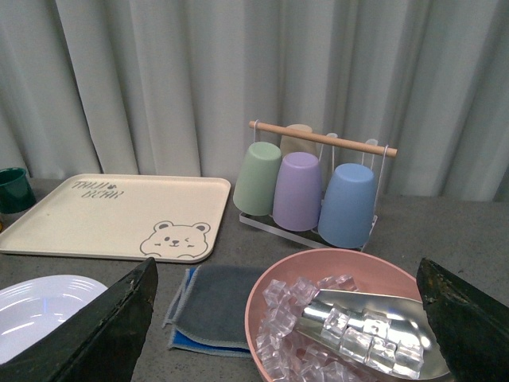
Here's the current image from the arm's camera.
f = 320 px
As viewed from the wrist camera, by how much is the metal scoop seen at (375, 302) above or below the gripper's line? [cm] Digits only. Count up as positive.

-18.5

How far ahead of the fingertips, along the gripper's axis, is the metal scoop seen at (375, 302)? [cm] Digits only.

14.7

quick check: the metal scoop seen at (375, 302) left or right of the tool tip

right

